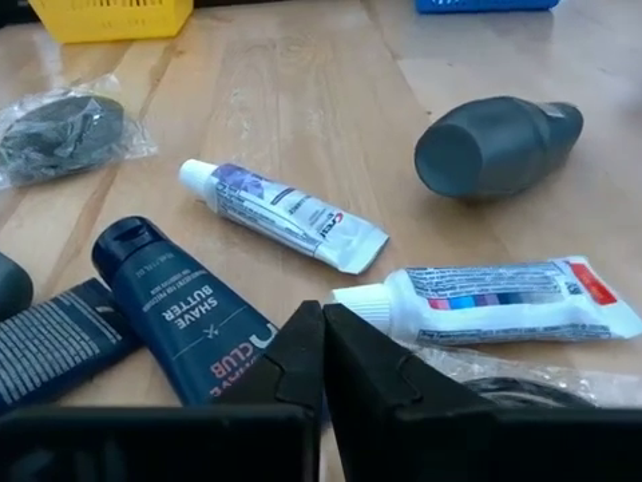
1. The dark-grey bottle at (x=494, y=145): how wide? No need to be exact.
I'd say 4 centimetres.
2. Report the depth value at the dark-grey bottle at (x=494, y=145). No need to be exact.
Maybe 18 centimetres.
